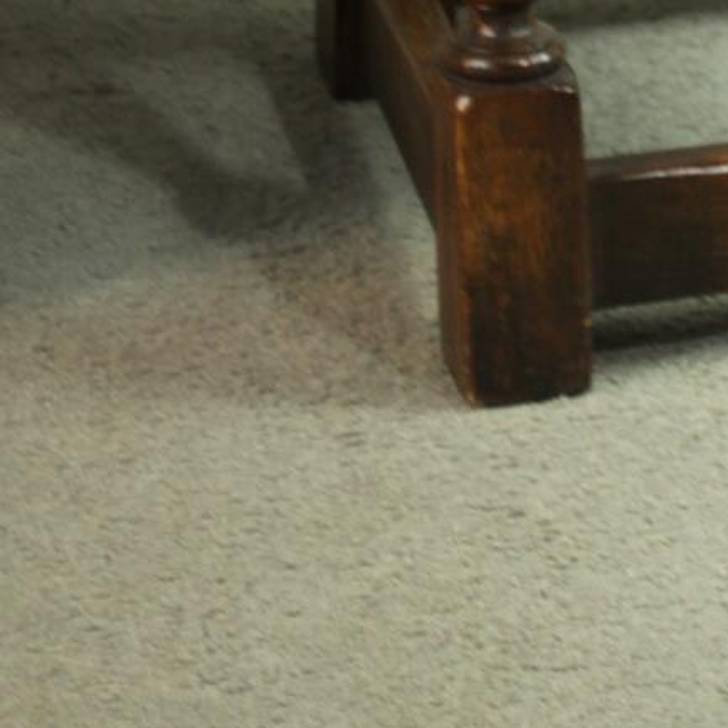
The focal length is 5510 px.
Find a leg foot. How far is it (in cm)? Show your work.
Position in the image: (515, 239)
Endpoints: (513, 86), (518, 400)
Size in the image = √((518 − 513)² + (400 − 86)²) = 314 px
Physical size ≈ 11.4 cm
Depth = focal length × physical size / size in the image = 5510 × 11.4 / 314 = 200.0 cm
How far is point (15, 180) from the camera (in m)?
2.162
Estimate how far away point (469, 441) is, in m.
1.985
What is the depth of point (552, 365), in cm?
200.8
